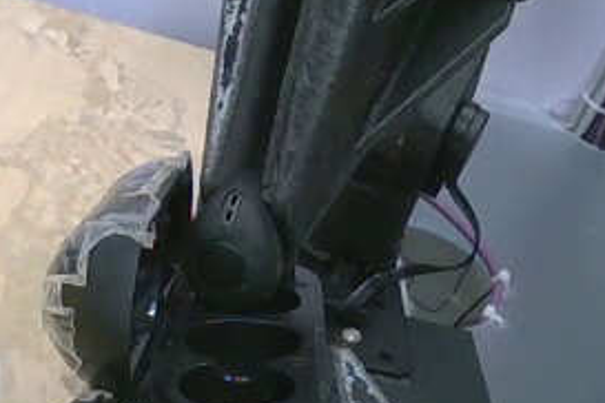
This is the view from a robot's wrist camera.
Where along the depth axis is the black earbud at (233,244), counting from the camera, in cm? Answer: About 13.4 cm.
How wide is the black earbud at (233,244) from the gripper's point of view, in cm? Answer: About 1.6 cm.
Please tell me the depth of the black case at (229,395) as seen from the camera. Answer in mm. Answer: About 115 mm.
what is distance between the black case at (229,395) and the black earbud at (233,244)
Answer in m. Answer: About 0.028 m.
